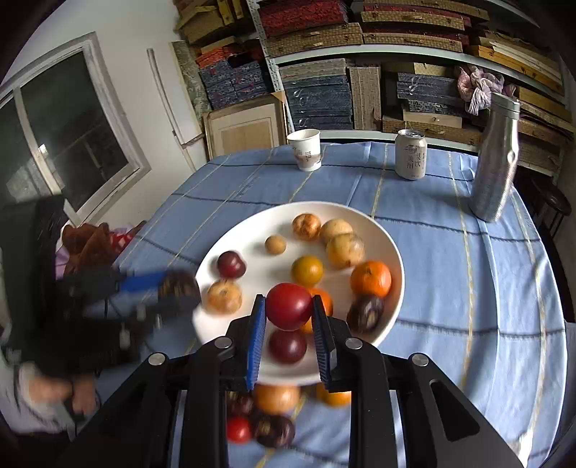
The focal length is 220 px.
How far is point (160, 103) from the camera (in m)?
1.06
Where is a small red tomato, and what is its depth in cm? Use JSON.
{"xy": [238, 430], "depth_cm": 14.7}
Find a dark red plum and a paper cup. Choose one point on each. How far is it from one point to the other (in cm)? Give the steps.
Dark red plum: at (231, 264), depth: about 27.3 cm
Paper cup: at (305, 149), depth: about 43.9 cm
Difference across the image: about 25.1 cm
Depth difference = 43.9 - 27.3 = 16.6 cm
Total distance = sqrt(difference across the image^2 + depth difference^2) = sqrt(25.1^2 + 16.6^2) = 30.1 cm
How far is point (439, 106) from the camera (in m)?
0.79
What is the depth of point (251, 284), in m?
0.28
